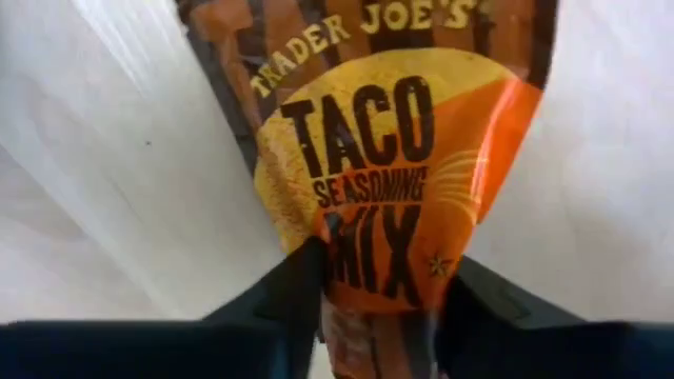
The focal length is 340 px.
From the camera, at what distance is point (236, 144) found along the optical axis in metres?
0.10

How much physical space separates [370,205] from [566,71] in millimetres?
59

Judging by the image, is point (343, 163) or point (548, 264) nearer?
point (343, 163)

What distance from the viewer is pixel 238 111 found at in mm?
87

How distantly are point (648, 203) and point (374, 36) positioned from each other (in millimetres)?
93

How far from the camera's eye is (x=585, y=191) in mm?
97

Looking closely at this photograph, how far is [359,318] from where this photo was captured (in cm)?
8.5

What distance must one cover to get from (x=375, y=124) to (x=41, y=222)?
11.2 cm

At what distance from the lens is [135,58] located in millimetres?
86

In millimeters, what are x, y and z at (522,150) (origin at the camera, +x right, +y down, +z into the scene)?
(50, -11, 92)

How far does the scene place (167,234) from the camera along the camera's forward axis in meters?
0.11

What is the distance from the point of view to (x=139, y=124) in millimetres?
93

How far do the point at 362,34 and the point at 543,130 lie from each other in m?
0.06

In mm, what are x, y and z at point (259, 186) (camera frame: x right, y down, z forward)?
(-22, -1, 94)

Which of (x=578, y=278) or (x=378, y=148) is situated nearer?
(x=378, y=148)

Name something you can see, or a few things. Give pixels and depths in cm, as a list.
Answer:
- orange printed taco seasoning packet (390,158): 7.8 cm

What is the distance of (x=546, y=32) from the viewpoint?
0.07 metres
